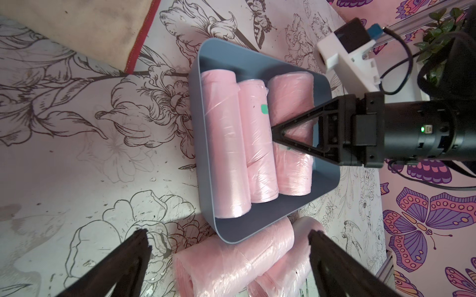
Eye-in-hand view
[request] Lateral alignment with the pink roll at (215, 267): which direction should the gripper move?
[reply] left
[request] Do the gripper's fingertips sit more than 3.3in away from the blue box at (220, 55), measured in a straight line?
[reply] Yes
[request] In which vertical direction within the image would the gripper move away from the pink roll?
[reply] up
